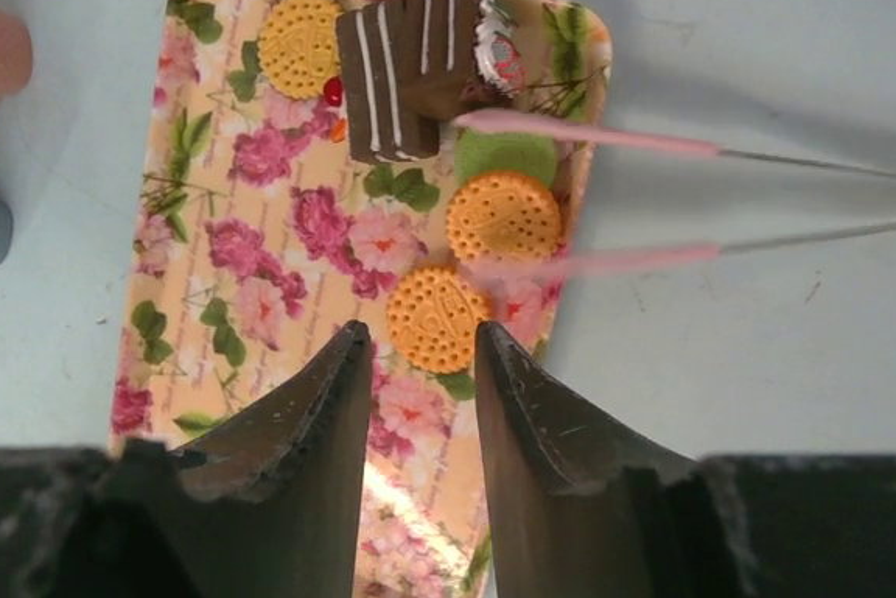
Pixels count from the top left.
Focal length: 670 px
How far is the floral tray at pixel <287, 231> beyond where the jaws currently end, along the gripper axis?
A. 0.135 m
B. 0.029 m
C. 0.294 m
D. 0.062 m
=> A
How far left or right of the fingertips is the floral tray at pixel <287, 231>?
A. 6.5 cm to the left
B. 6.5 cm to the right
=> A
